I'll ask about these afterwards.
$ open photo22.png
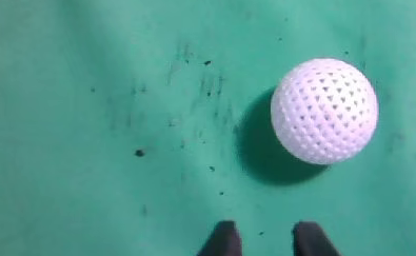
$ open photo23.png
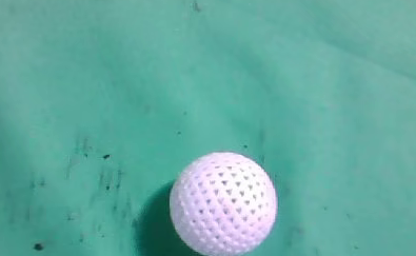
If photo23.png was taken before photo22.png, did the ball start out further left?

yes

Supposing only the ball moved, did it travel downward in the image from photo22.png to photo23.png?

yes

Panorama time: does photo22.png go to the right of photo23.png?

no

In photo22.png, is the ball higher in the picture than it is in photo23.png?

yes

